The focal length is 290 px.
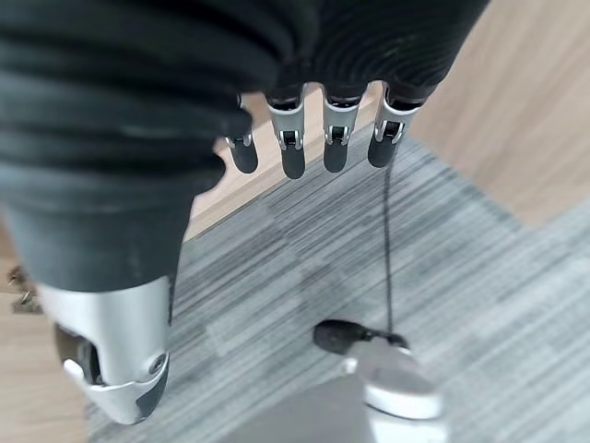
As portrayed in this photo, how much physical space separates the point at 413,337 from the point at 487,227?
275mm

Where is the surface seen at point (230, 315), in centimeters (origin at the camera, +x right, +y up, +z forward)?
(-12.0, -17.8, 64.5)

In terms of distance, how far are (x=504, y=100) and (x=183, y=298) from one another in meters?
0.698

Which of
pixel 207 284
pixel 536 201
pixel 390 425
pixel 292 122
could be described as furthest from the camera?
pixel 207 284

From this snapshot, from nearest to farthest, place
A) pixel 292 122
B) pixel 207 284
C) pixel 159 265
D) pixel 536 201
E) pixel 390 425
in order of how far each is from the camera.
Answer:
pixel 159 265 → pixel 292 122 → pixel 390 425 → pixel 536 201 → pixel 207 284

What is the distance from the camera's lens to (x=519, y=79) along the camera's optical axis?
1.241 feet

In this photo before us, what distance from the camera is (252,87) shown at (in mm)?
60

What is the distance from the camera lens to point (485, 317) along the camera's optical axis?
55.9cm

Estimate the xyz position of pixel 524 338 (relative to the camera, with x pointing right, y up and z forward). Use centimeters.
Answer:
(44.4, -19.0, 53.8)

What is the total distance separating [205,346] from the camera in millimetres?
636

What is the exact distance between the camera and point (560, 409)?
49.8 centimetres

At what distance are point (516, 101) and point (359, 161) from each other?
323 millimetres

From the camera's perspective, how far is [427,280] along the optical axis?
0.595 meters

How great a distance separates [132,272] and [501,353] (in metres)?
0.678

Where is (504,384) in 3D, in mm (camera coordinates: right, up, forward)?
(398, -269, 524)

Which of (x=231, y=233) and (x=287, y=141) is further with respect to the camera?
(x=231, y=233)

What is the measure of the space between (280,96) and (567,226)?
0.725 m

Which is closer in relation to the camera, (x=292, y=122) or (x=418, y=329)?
(x=292, y=122)

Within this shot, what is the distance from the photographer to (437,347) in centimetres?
55.8

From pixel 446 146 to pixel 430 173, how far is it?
0.300 ft

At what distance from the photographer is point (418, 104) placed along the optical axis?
12.0cm

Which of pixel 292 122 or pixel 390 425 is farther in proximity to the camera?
pixel 390 425

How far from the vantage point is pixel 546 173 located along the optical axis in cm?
44.5
